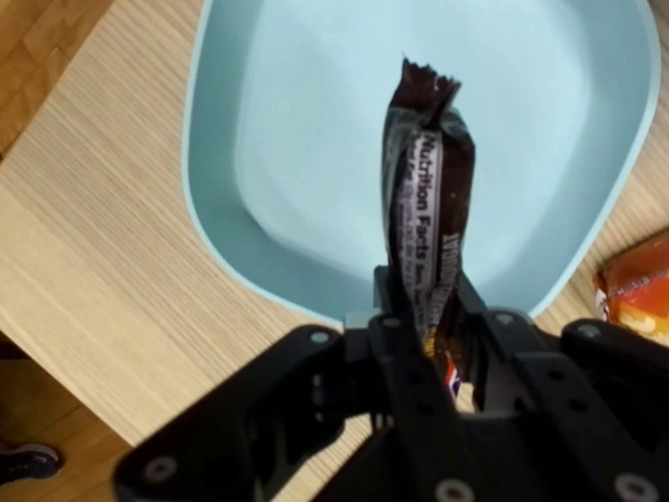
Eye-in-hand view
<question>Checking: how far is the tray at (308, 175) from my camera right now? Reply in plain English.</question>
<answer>Somewhere near 10.3 inches.</answer>
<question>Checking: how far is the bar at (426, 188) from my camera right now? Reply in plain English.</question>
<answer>Somewhere near 5.2 inches.</answer>
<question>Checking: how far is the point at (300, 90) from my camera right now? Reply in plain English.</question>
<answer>Somewhere near 9.7 inches.</answer>
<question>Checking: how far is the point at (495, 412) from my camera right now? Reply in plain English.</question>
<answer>Somewhere near 4.4 inches.</answer>
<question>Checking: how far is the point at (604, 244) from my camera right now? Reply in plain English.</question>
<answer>Somewhere near 9.7 inches.</answer>
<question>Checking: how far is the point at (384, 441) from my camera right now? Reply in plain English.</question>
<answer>Somewhere near 3.6 inches.</answer>
